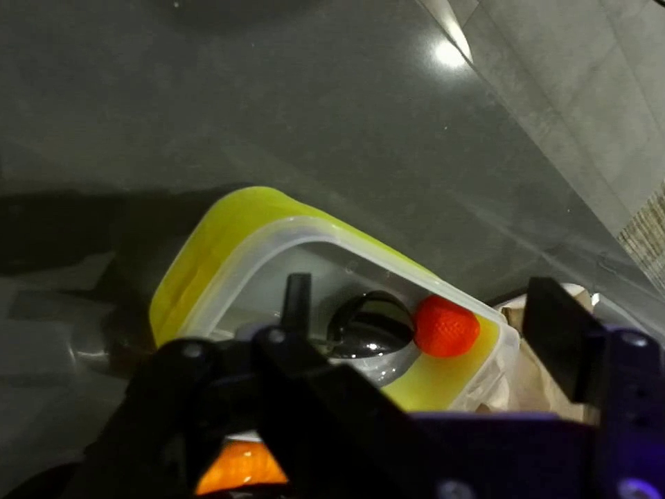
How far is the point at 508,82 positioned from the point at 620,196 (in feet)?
3.489

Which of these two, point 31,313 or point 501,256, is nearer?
point 31,313

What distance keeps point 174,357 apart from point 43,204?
0.470ft

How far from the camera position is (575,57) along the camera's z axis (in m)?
1.616

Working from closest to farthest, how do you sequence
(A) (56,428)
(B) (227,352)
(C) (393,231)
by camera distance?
(B) (227,352), (A) (56,428), (C) (393,231)

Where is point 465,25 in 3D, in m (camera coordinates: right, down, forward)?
(0.348, -0.584, 1.329)

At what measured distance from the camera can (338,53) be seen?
0.247 metres

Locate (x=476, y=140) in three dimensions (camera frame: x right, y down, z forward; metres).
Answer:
(0.093, -0.070, 0.328)

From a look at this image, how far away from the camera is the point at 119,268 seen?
24.9cm

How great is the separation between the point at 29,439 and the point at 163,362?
220mm

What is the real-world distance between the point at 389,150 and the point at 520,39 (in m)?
1.374

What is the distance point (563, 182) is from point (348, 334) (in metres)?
0.220

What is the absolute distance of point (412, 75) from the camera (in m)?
0.276

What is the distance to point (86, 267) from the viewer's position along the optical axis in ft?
0.790

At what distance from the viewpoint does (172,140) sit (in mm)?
230

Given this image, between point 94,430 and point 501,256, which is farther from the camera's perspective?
point 501,256

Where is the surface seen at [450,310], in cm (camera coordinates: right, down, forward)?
(7.7, 4.0, 33.2)

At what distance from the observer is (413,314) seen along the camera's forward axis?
1.130 ft

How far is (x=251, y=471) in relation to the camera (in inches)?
11.71

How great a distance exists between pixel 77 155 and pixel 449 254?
0.837 ft

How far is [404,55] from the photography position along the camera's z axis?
266mm

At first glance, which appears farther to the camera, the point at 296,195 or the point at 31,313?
the point at 296,195

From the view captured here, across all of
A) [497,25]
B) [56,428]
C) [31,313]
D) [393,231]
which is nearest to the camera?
[31,313]
